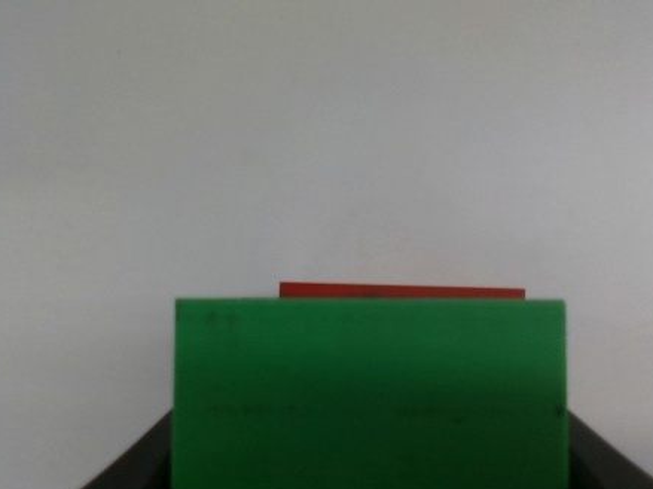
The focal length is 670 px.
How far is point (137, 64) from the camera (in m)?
0.177
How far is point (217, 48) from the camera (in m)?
0.178
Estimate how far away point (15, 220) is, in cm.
17.4
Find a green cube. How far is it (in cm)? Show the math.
Position in the image: (371, 413)
Endpoints: (173, 416), (567, 416)
Size in the image = 567 - 173 = 394 px
True size ≈ 4.9 cm
Depth = focal length × true size / size in the image = 670 × 4.9 / 394 = 8.3 cm
